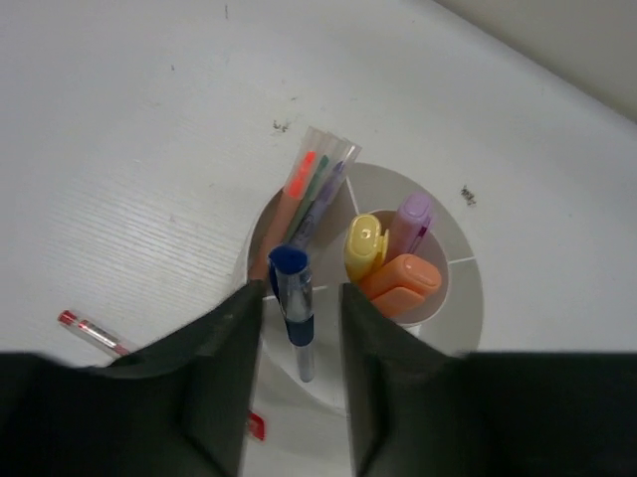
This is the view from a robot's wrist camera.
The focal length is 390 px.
Query: Is the blue pen seen at (291, 273) less than 30 mm from the gripper's fingertips? True or false?
Result: true
